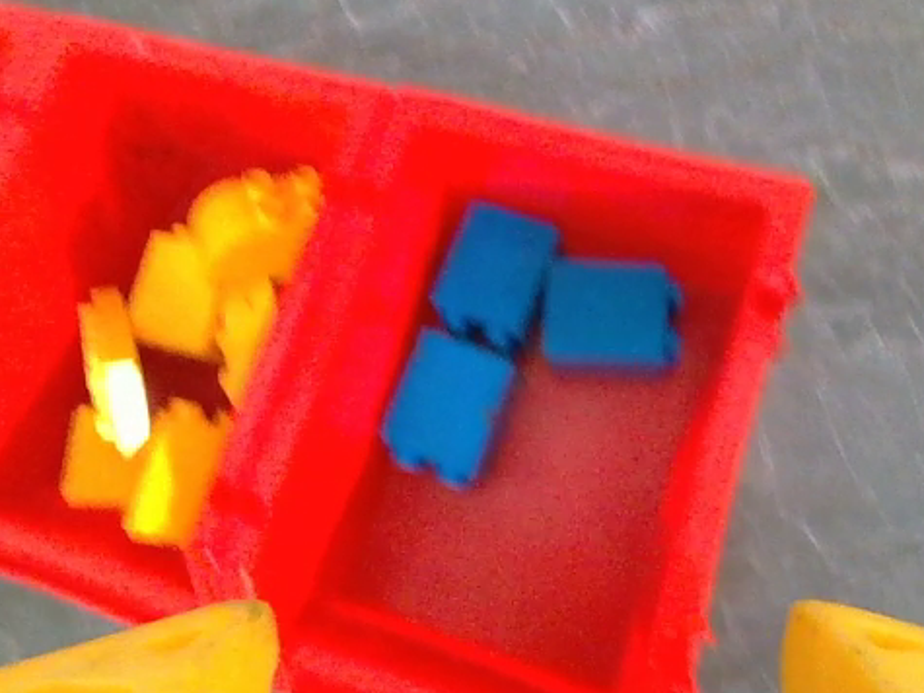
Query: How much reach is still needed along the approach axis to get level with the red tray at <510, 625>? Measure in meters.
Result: 0.120m more.
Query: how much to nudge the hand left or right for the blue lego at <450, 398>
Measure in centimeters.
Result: Roughly 2.5cm to the left for the blue lego at <450, 398>.
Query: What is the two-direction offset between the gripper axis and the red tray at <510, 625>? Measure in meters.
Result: The alignment correction needed for the red tray at <510, 625> in the tool frame is 0.007m to the left and 0.121m down.
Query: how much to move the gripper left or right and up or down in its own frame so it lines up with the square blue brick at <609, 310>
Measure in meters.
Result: Aligning the claw with the square blue brick at <609, 310> in the tool frame takes 0.025m to the right and 0.020m down.
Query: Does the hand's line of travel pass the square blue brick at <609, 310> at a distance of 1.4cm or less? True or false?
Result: false
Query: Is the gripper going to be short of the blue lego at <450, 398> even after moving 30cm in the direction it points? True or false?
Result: false
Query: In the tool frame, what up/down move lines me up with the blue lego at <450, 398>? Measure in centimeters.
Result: In the end effector's frame, the vertical correction needed to align with the blue lego at <450, 398> is 4.6cm down.
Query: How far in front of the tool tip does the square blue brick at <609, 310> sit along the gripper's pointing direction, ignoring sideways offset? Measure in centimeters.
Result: Estimated 15.2cm.
